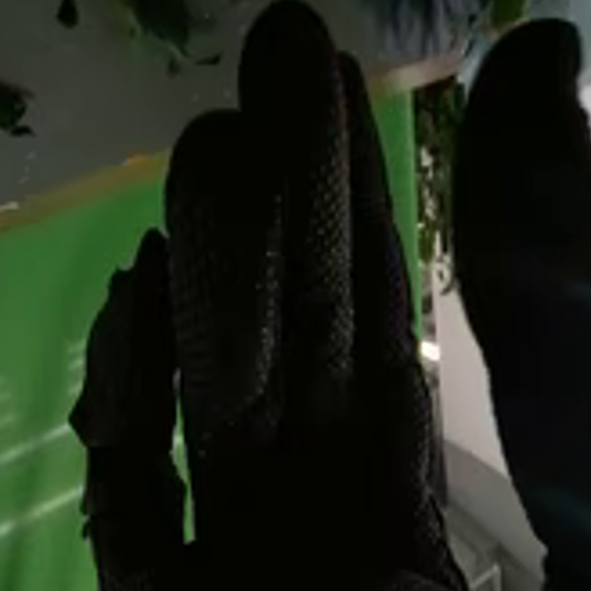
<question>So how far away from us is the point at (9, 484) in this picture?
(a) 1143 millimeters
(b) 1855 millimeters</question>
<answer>(a) 1143 millimeters</answer>
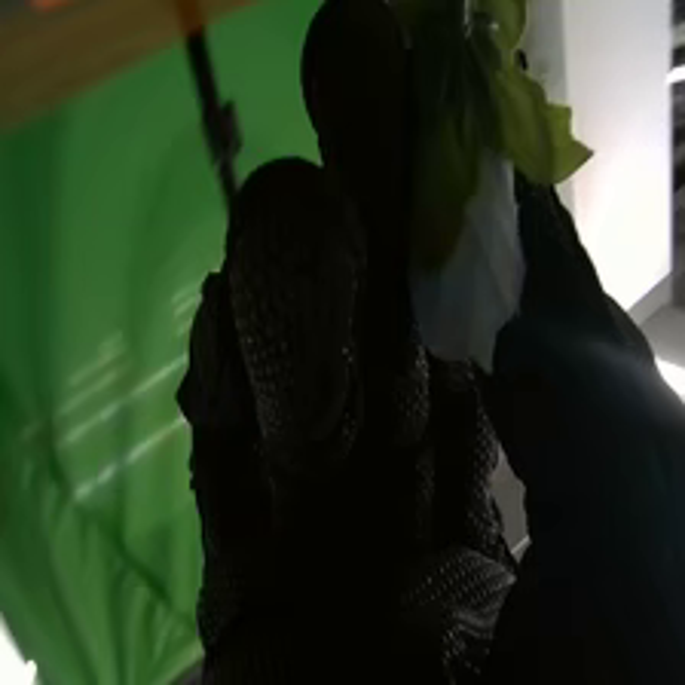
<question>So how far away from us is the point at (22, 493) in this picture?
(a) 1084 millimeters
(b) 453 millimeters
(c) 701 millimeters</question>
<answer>(a) 1084 millimeters</answer>
